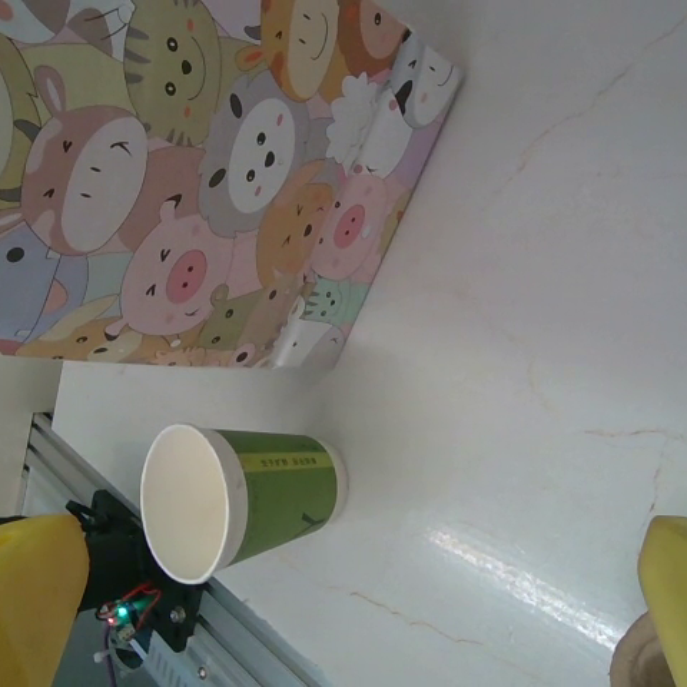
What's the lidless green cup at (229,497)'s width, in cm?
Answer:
7.3 centimeters
